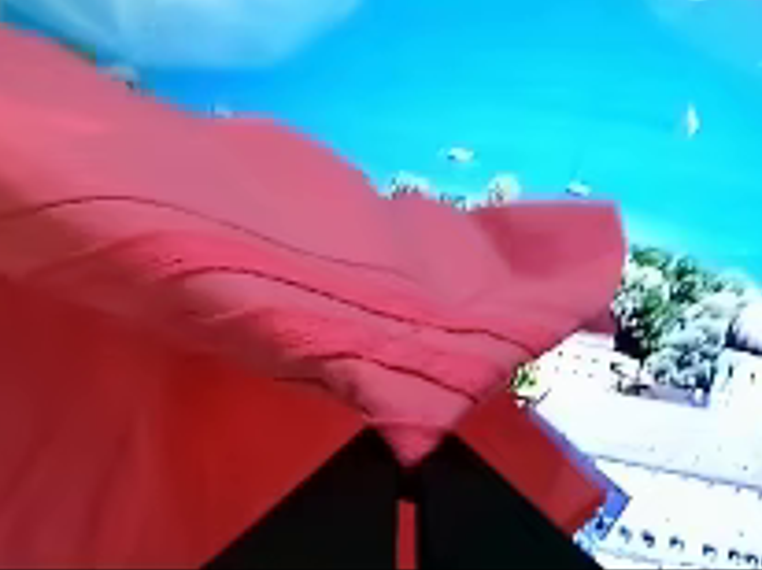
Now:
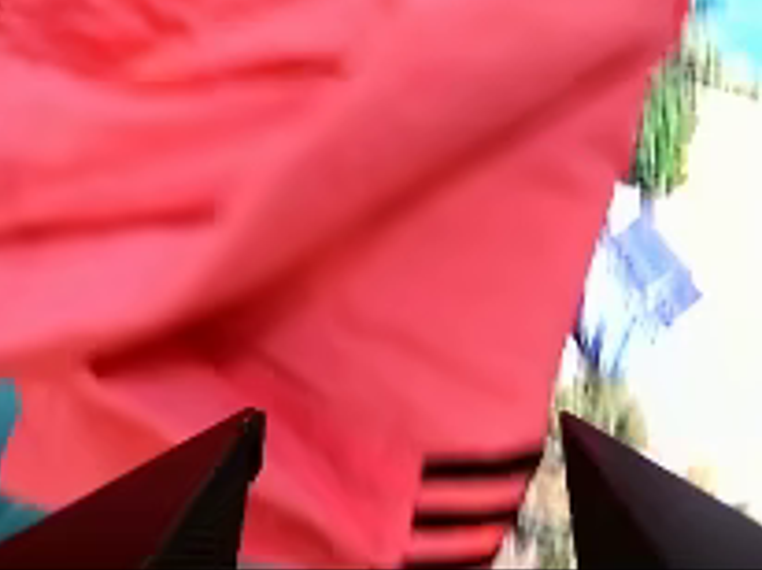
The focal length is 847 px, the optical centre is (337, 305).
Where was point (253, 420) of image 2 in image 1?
on the gripper
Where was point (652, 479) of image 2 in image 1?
on the gripper
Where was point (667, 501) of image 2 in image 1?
on the gripper
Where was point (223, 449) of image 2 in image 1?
on the gripper
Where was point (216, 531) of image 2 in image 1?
on the gripper
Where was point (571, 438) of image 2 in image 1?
on the gripper
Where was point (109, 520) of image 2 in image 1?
on the gripper
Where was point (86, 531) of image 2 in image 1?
on the gripper
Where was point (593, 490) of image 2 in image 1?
on the gripper
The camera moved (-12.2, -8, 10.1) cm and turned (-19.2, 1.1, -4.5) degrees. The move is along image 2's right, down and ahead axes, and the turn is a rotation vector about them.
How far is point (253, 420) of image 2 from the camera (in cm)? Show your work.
Match in image 1: it moves with the camera, so can't triangulate
Depth ≈ 16.2 cm
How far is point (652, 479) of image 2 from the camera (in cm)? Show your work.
Match in image 1: it moves with the camera, so can't triangulate
Depth ≈ 13.1 cm
